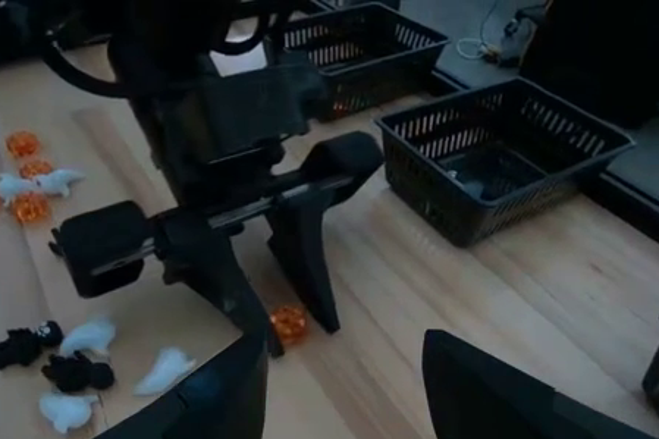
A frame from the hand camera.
Along the gripper's own axes, the black slotted bin located at 495,149 is offset from the fingertips by 15.7 centimetres right, 0.5 centimetres up and 32.6 centimetres forward.
The lateral offset of the orange trinket located at 289,320 from the gripper fingertips is 1.7 centimetres left.
The alignment correction needed for the orange ball located at 22,144 in the end effector's frame is 23.0 centimetres left and 1.4 centimetres up.
The camera is separated from the orange ball located at 22,144 by 37.5 centimetres.
